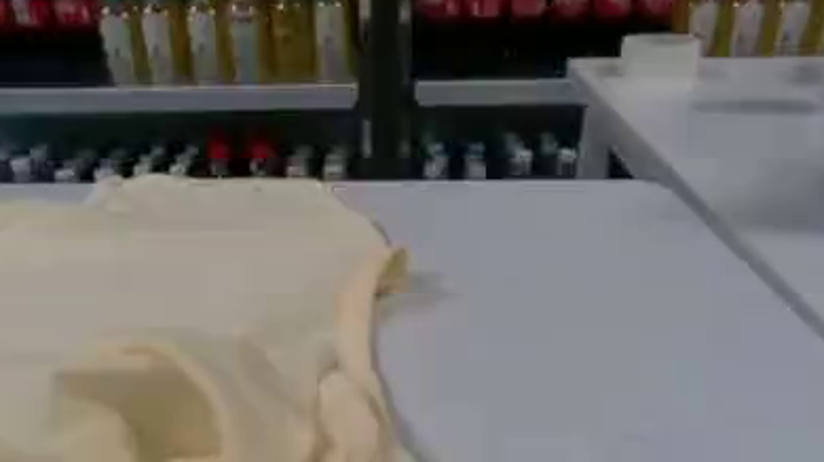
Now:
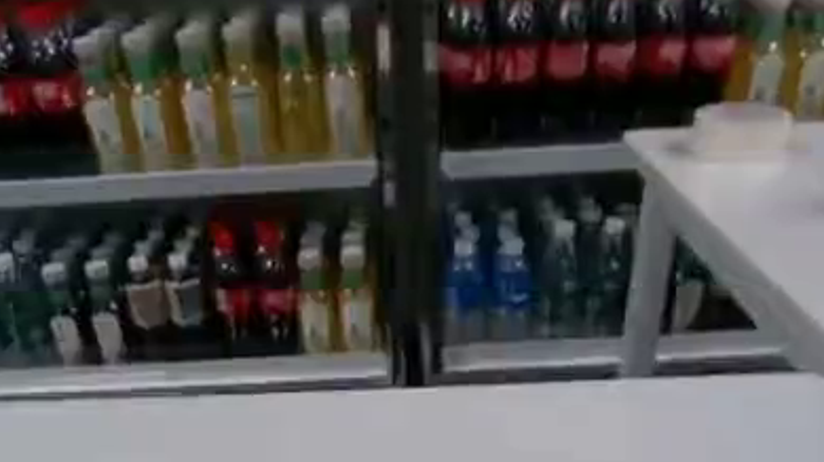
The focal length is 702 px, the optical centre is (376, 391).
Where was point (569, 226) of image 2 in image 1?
[527, 155]
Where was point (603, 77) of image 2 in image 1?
[558, 15]
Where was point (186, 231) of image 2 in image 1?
[186, 147]
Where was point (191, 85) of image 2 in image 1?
[196, 7]
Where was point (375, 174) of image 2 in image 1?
[356, 97]
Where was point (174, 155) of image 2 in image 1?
[177, 72]
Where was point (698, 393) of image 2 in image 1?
[558, 187]
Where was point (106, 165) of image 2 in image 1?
[117, 79]
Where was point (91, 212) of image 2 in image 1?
[100, 130]
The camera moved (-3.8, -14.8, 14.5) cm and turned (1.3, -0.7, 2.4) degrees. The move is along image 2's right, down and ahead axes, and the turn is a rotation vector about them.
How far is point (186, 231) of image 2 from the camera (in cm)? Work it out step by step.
Match in image 1: (186, 147)
Lens distortion: small
With the camera's turn undone = (186, 147) rotated by (-1.3, 0.7, -2.4) degrees = (187, 173)
Parallax in y = 173 - 231 = -58 px
Pixels from centre = 173 - 391 = -218 px
Depth = (focal length × move down - pixels from centre × move ahead) / parallax = (702 × (-14.8) - (-218) × 14.5) / (-58) = (-10389.6 - (-3161)) / (-58) = -7228.6 / (-58) = 124.6 cm
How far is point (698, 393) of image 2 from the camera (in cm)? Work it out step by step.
Match in image 1: (558, 187)
Lens distortion: small
With the camera's turn undone = (558, 187) rotated by (-1.3, 0.7, -2.4) degrees = (558, 196)
Parallax in y = 196 - 393 = -197 px
Pixels from centre = 196 - 391 = -195 px
Depth = (focal length × move down - pixels from centre × move ahead) / parallax = (702 × (-14.8) - (-195) × 14.5) / (-197) = (-10389.6 - (-2827.5)) / (-197) = -7562.1 / (-197) = 38.4 cm
